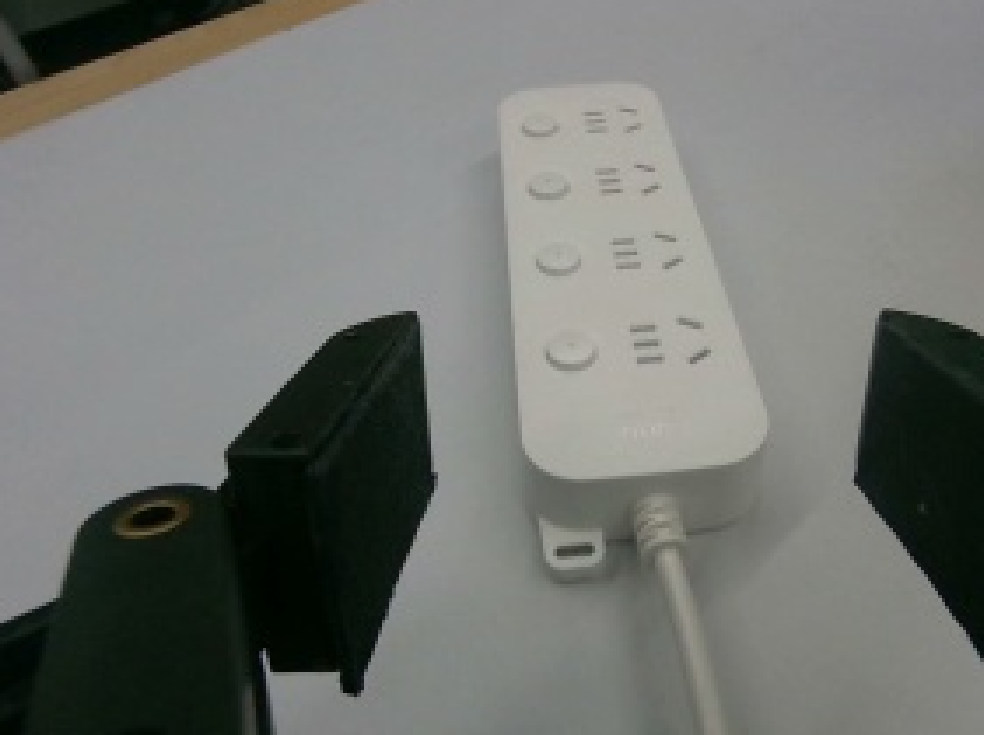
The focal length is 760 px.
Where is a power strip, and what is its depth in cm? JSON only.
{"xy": [642, 425], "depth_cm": 20.6}
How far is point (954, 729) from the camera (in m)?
0.18
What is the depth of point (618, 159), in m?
0.29
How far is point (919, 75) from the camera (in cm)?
38.7
